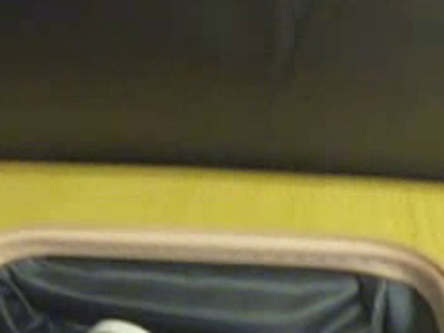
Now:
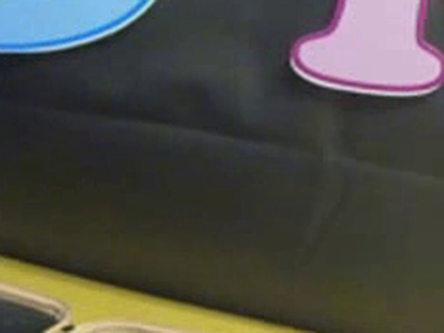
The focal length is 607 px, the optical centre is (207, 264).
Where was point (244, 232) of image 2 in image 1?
[175, 46]
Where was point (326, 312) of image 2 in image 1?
[341, 144]
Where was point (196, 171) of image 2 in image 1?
out of view
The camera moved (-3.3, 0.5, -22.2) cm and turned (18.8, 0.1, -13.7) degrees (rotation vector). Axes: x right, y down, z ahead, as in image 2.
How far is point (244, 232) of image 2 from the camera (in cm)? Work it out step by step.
Same point in image 1: (175, 46)
Lens distortion: too large to triangulate
Depth by eye ≈ 57.8 cm
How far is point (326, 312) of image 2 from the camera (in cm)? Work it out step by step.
Same point in image 1: (341, 144)
Lens distortion: too large to triangulate
Depth by eye ≈ 60.9 cm
